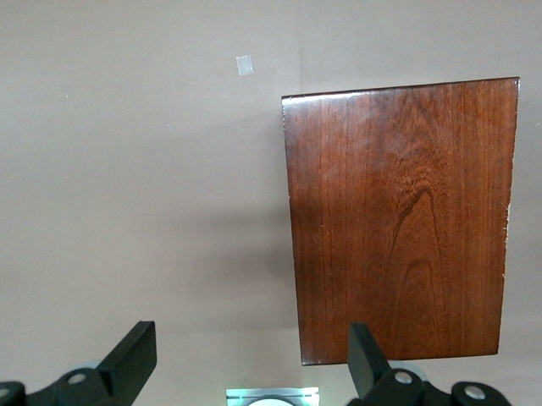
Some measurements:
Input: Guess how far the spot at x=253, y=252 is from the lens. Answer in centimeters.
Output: 62.1 centimeters.
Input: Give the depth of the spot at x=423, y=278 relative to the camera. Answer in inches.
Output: 15.8 inches.
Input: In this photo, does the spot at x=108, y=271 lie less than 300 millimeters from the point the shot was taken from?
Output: No.
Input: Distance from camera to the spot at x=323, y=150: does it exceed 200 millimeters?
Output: Yes.
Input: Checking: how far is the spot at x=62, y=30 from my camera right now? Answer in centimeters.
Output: 54.5 centimeters.
